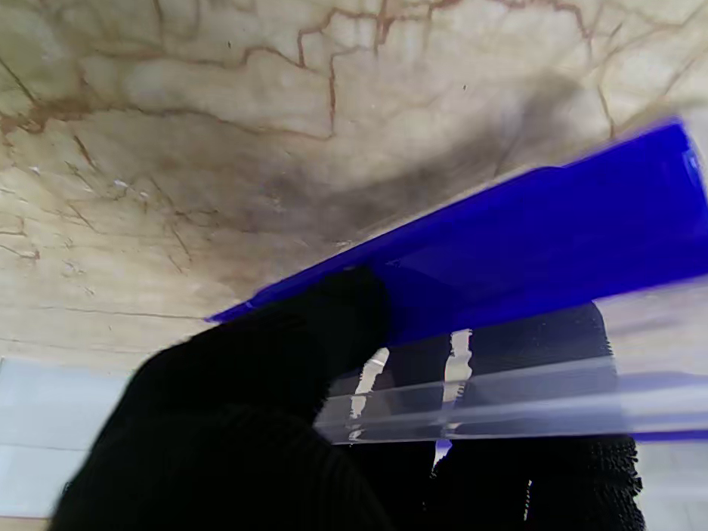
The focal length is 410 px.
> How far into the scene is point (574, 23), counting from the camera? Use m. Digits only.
0.079
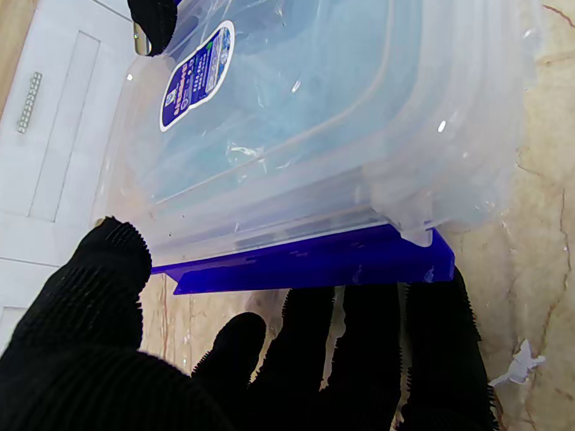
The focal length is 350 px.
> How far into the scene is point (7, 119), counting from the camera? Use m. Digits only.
0.364
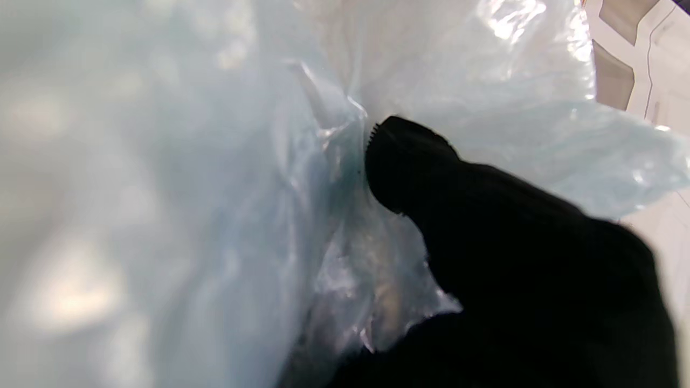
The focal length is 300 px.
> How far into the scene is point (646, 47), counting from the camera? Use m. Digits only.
0.694
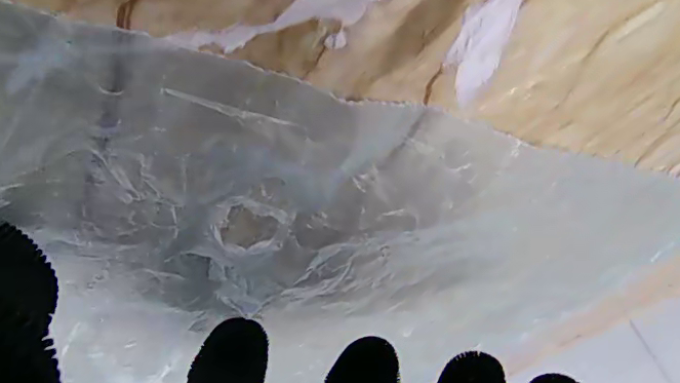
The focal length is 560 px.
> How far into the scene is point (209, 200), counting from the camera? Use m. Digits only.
0.121
